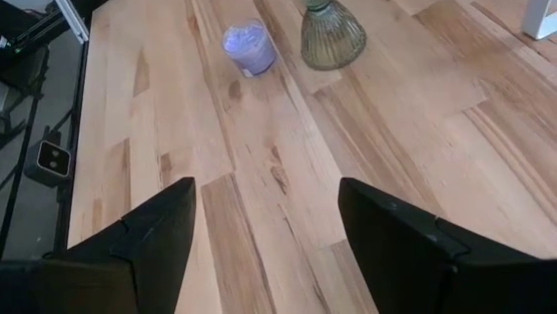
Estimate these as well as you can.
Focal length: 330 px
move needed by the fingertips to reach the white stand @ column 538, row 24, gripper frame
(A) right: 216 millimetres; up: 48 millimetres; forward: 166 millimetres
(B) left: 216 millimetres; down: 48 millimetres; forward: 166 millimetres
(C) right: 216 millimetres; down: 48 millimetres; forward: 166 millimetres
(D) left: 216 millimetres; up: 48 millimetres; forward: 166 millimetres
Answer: A
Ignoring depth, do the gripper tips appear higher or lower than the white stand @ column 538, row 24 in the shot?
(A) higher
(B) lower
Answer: B
